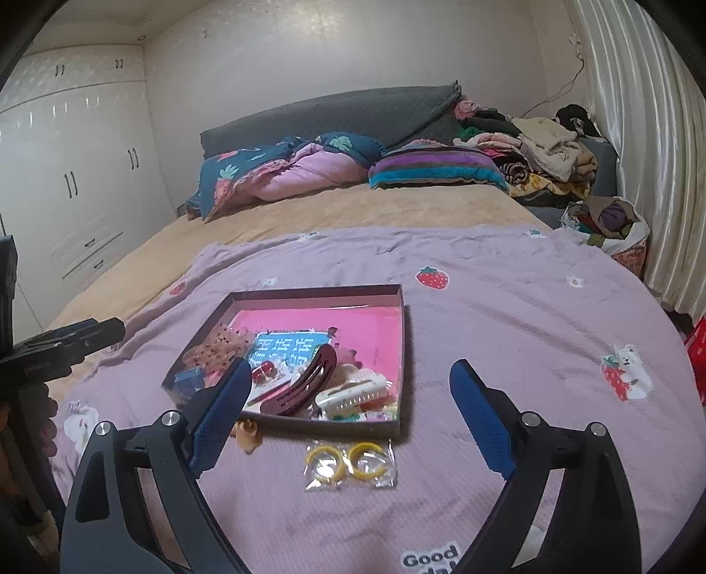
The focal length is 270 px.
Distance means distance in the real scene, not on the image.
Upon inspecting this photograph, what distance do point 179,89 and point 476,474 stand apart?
3.15 m

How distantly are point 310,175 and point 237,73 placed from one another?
1615 mm

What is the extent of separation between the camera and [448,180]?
1043mm

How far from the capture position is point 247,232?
91.0 cm

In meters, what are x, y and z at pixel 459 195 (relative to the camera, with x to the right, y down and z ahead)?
(0.406, -0.354, 0.913)

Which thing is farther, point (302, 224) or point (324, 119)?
point (324, 119)

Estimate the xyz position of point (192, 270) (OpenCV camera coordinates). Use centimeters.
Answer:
(-42.1, -5.2, 63.3)

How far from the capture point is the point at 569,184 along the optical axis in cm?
113.4

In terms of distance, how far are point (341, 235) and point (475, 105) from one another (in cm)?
166.0

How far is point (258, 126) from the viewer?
1805 mm

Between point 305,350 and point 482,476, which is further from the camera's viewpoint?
point 305,350

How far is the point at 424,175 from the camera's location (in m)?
1.05

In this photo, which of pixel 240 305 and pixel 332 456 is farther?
pixel 240 305

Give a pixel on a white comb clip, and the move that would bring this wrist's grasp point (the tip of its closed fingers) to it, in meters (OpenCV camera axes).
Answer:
(353, 393), offset (0.002, 0.067, 0.130)

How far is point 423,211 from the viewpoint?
0.80 meters

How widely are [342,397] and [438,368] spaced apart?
118mm

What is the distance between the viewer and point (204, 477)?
0.20 m

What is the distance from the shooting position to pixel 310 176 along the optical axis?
122.2cm
